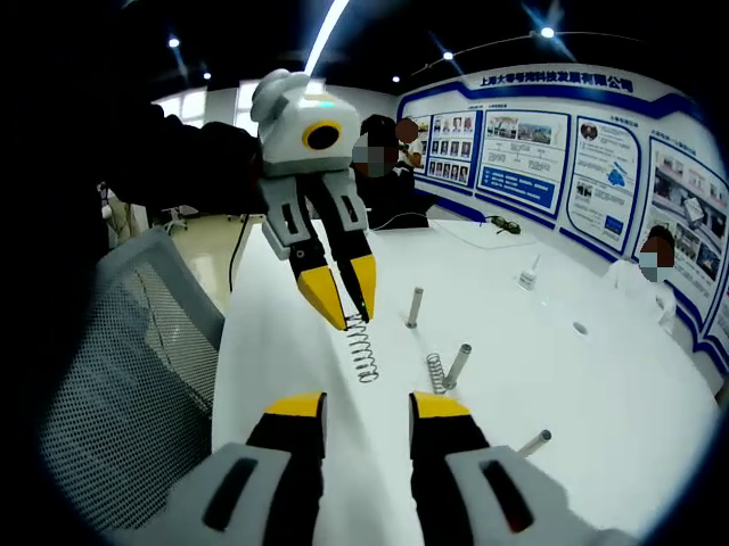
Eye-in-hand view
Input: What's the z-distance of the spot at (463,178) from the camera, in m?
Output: I'd say 2.81 m.
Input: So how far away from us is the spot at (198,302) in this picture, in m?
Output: Roughly 0.26 m.
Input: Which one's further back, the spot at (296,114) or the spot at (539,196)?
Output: the spot at (539,196)
